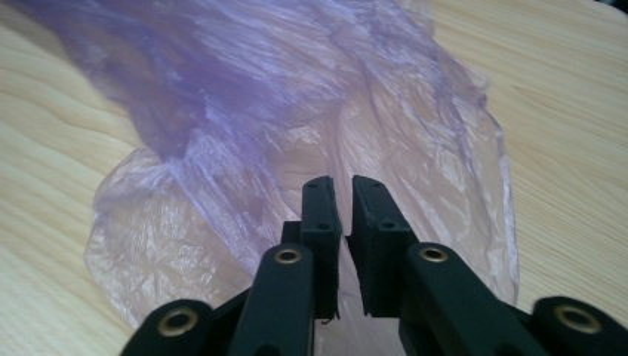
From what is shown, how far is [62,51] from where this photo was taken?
7.64 inches

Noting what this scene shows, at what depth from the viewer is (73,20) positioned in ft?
0.690

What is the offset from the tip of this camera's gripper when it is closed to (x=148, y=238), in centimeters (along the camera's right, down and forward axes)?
(-6.7, 1.5, 0.2)

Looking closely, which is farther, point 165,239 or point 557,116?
point 557,116

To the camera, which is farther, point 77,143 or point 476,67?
point 476,67

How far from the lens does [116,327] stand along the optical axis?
11.2 cm

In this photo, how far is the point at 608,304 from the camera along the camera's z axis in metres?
0.134

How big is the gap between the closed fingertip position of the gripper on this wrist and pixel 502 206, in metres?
0.095

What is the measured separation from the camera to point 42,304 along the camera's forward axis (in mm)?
114

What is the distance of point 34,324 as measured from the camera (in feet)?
0.363

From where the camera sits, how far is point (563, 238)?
0.151 meters

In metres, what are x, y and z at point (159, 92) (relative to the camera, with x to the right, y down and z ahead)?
(-0.085, -0.047, 0.177)

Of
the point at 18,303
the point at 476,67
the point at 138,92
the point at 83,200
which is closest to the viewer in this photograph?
the point at 18,303

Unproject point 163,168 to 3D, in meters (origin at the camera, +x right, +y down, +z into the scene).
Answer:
(-0.067, -0.004, 0.143)

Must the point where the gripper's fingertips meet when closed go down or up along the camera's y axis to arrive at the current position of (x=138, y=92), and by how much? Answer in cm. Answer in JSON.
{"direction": "up", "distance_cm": 5.4}

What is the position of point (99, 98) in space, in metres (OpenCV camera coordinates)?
(-0.116, -0.043, 0.174)

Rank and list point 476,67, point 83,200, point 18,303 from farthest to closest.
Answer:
point 476,67 > point 83,200 > point 18,303

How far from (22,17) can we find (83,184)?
15.2 cm

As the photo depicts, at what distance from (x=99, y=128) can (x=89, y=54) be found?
0.213 ft

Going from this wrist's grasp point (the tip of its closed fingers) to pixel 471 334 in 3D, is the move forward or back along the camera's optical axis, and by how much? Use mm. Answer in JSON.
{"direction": "back", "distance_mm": 65}

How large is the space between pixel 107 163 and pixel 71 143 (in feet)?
0.078

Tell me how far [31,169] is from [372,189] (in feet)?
0.506

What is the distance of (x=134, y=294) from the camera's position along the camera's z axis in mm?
98

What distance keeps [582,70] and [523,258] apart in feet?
0.604

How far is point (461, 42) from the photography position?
0.242m

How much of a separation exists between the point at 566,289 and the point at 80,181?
21.7 cm

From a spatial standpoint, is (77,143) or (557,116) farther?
(557,116)
